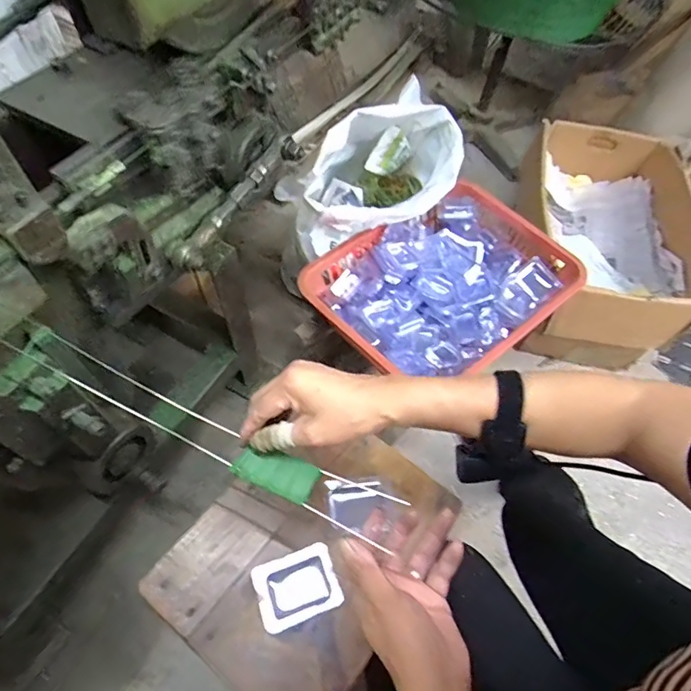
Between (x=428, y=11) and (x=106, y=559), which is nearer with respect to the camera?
(x=106, y=559)

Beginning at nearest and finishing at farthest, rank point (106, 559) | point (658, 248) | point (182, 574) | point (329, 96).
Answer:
point (182, 574) < point (106, 559) < point (658, 248) < point (329, 96)

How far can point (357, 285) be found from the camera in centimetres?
99.3

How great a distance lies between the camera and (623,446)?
0.349m

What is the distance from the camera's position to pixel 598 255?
1396 mm

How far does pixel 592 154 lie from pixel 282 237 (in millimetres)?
1031

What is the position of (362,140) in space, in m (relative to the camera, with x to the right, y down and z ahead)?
(0.041, -0.471, 1.069)

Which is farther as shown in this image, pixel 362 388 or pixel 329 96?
pixel 329 96

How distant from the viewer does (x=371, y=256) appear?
1.002 meters

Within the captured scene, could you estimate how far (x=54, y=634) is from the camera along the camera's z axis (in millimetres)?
838

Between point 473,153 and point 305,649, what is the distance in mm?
1886

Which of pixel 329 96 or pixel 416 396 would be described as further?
pixel 329 96

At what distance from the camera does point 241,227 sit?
146.6 centimetres

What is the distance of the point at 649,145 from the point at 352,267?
42.95 inches

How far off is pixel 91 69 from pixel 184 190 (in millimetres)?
239

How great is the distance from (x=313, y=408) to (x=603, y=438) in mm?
225

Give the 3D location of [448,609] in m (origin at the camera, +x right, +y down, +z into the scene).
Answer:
(0.080, 0.206, 0.355)

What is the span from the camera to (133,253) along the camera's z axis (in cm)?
58.7

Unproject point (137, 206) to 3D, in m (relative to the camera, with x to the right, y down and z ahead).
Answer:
(-0.269, -0.180, 0.607)

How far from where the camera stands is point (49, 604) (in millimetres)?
847

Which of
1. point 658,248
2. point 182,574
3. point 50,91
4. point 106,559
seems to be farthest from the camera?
point 658,248

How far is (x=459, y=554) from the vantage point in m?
0.360

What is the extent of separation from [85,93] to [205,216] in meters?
0.205
